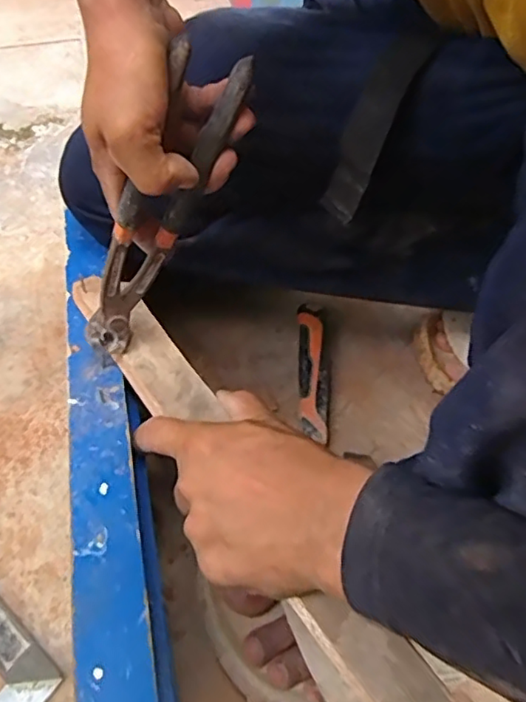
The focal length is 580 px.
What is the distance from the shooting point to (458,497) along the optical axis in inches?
11.19

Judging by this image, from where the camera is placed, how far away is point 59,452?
0.548 metres

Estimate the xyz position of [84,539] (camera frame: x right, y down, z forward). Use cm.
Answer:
(-10.7, 10.6, 35.9)

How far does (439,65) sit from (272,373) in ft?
1.205

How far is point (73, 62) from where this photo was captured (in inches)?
32.60

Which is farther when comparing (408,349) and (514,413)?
(408,349)

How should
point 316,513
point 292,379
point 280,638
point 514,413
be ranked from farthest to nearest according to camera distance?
point 292,379 → point 280,638 → point 316,513 → point 514,413

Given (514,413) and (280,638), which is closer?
(514,413)

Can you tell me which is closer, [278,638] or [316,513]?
[316,513]

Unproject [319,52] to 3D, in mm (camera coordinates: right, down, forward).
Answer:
(42, -219, 394)

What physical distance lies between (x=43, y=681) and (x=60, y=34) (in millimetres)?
863

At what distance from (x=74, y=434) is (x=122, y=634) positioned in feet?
0.404

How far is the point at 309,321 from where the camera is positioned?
0.660m

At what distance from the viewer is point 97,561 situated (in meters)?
0.351

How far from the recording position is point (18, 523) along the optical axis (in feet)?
1.661

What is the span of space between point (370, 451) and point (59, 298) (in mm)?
380

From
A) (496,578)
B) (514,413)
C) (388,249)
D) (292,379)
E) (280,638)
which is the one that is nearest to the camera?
(514,413)

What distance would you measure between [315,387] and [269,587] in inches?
11.06

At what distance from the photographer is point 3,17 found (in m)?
0.827

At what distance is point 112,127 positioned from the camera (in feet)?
0.913

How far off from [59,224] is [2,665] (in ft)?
1.604

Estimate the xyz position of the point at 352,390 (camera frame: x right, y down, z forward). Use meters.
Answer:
(0.087, 0.032, 0.624)

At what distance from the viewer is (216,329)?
659 mm
